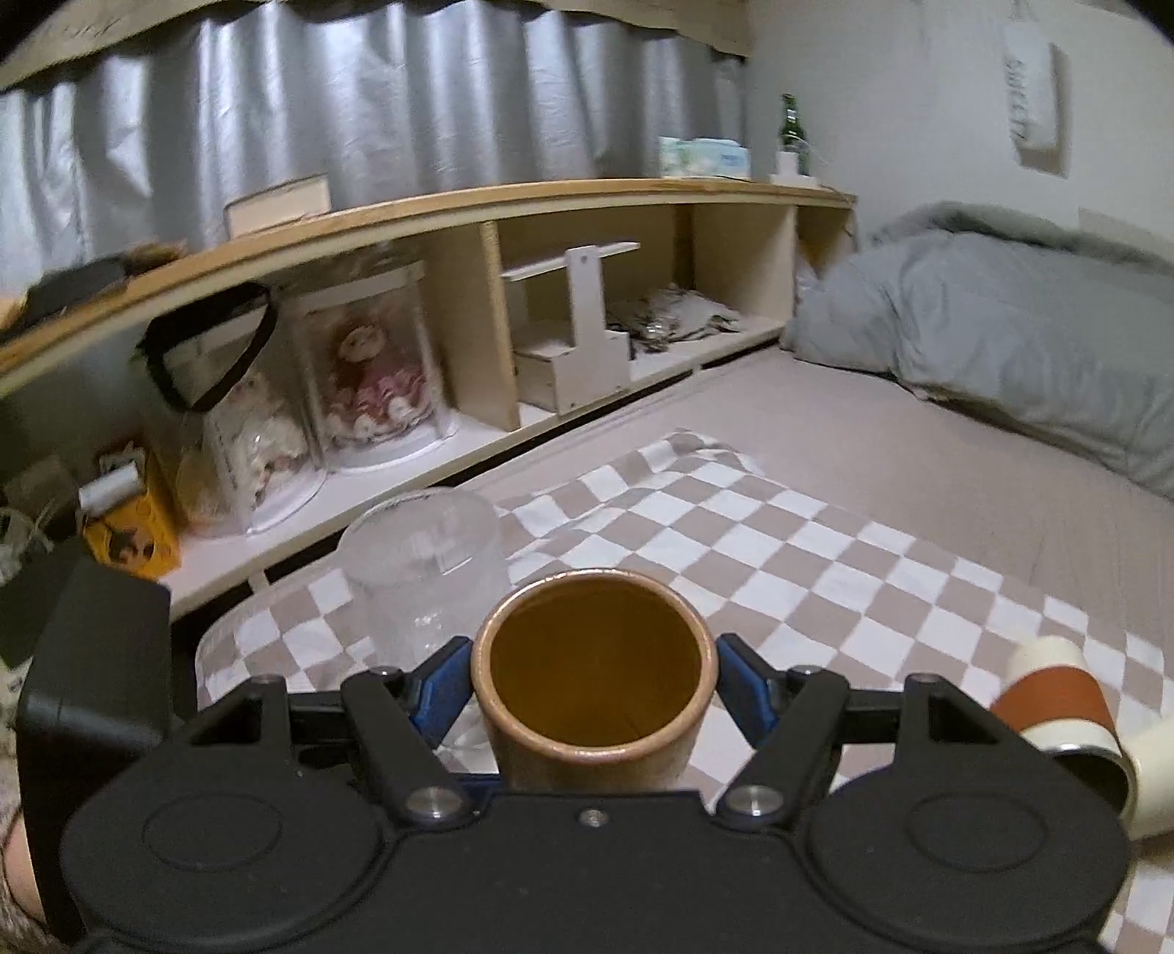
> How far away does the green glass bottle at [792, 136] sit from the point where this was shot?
roughly 106.0 centimeters
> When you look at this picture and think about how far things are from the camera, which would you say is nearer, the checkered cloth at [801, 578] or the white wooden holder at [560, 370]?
the checkered cloth
